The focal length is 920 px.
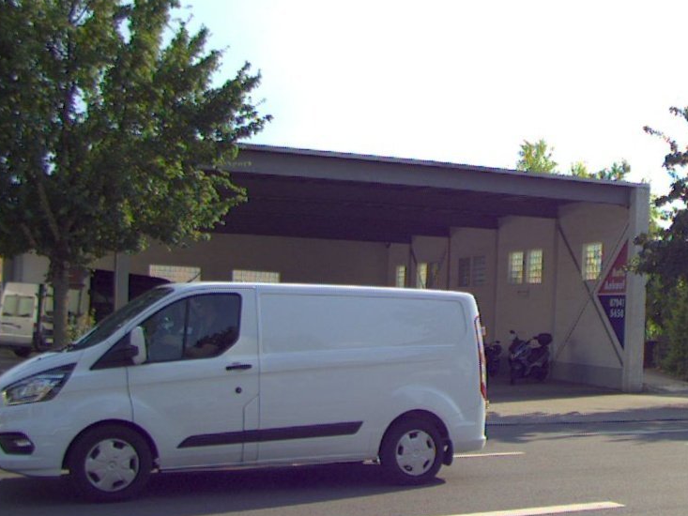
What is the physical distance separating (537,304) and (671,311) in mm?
4850

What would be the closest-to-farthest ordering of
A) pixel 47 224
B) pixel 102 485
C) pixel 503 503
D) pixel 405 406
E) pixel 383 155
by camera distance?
pixel 503 503 < pixel 102 485 < pixel 405 406 < pixel 47 224 < pixel 383 155

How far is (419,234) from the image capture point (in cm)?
3757

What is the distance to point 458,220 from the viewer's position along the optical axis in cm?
3386

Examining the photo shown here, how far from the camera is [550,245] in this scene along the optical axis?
89.3 feet

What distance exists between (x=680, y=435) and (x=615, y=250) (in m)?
11.4

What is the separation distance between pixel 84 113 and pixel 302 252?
2570cm

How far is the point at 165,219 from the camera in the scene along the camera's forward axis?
15.3 m

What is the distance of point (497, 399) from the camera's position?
9.67m

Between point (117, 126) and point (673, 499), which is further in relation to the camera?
point (117, 126)

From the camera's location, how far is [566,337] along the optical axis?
85.5ft

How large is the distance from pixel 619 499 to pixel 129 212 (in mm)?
9594

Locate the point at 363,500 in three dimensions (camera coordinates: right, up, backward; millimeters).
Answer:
(180, -2057, -8074)

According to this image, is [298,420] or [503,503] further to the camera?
[298,420]

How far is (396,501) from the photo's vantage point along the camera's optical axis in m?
9.24

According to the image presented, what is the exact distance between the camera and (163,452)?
8404 millimetres

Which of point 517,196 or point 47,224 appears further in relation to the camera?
point 517,196

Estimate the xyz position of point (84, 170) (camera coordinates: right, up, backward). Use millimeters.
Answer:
(-3675, 1186, -14057)

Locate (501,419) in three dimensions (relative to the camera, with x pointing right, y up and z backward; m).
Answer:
(1.70, -1.66, -9.68)

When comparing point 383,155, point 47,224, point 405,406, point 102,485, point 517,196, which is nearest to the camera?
point 102,485

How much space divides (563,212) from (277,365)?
19.4m

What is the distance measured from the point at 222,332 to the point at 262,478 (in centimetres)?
152

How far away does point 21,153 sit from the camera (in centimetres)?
1349
